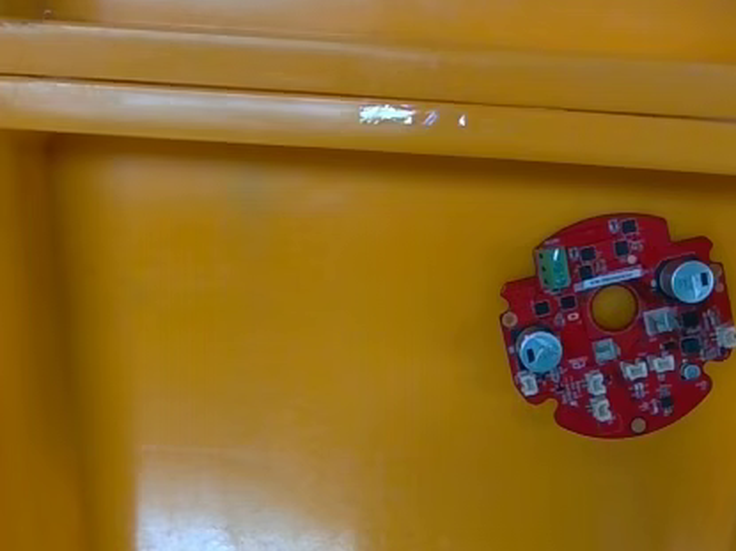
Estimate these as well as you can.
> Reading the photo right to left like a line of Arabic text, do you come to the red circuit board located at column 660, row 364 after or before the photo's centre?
Before
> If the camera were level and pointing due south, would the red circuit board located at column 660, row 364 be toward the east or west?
West
